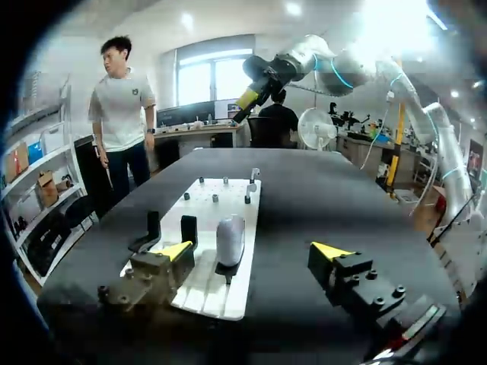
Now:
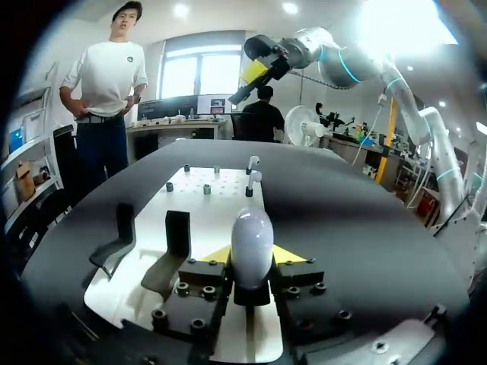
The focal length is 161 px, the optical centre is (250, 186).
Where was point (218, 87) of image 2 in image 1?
[233, 91]
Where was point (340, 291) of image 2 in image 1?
[302, 280]
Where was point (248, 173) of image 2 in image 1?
[251, 183]
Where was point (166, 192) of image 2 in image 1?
[184, 200]
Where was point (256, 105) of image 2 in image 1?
[271, 108]
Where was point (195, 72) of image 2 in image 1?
[209, 78]
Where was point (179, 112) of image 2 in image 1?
[197, 119]
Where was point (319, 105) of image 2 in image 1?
[333, 104]
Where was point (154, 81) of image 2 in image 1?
[170, 89]
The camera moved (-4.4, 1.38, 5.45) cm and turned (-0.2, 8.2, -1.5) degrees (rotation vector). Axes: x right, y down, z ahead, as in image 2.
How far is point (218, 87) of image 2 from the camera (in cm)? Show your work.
Same point in image 1: (233, 91)
Lens distortion: too large to triangulate
Depth by eye ≈ 243.0 cm
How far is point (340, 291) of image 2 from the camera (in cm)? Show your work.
Same point in image 1: (302, 280)
Lens distortion: too large to triangulate
Depth by eye ≈ 9.8 cm
